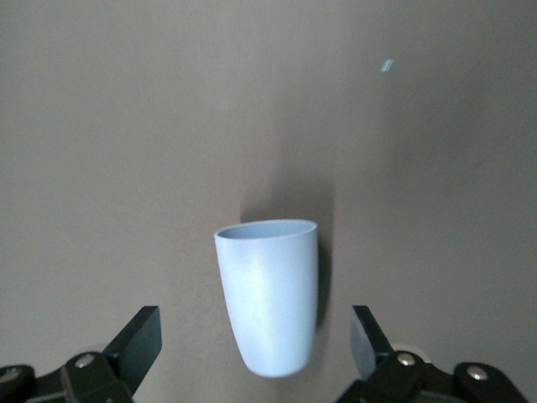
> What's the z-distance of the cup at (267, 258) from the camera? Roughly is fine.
about 21 centimetres
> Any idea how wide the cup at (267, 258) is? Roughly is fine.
about 7 centimetres
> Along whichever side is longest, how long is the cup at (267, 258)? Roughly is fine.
about 12 centimetres
